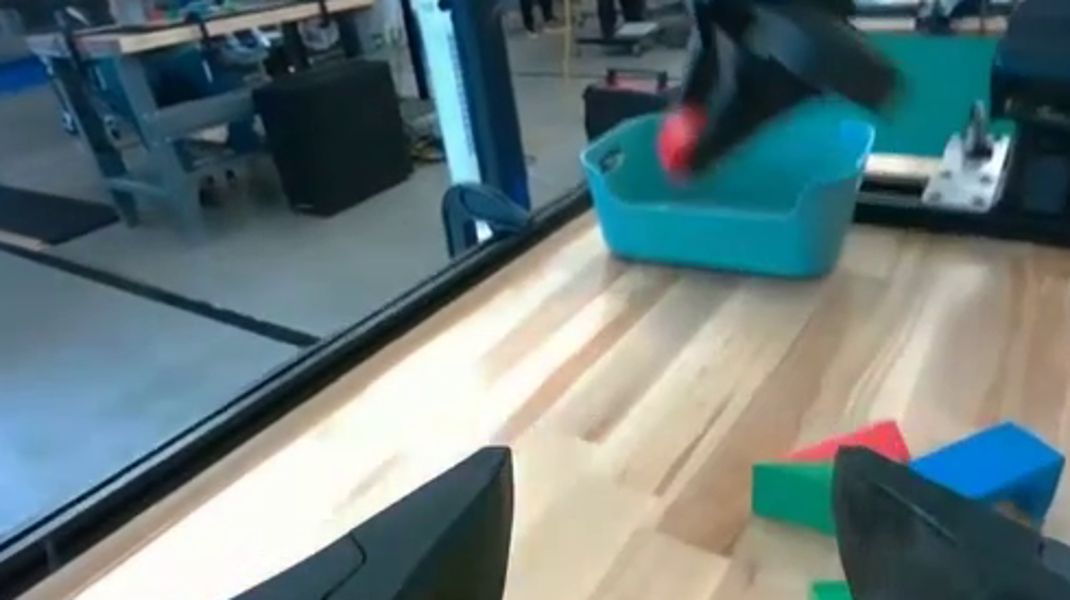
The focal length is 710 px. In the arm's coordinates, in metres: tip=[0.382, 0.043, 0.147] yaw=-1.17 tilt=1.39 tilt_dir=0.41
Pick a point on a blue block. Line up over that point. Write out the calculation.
Blue block: pixel (1001, 470)
Going straight down, the gripper lands: below the image
Offset right in the image ≈ 0.138 m
Offset up in the image ≈ 0.141 m
Image right, in the arm's axes = (cos(yaw), sin(yaw)) = (cos(-1.17), sin(-1.17)) = (0.390, -0.921)
Image up, in the arm's axes = (-sin(yaw), cos(yaw)) = (0.921, 0.390)
Move = offset right * image right + offset up * image up = 0.138 * (0.390, -0.921) + 0.141 * (0.921, 0.390) = (0.184, -0.072) m
Goal = tip + move = (0.382, 0.043) + (0.184, -0.072) = (0.566, -0.029) m
Distance to move = sqrt(0.184^2 + (-0.072)^2) = 0.198 m
Lined up already (within 0.02 m)? 0.198 >= 0.02, so no
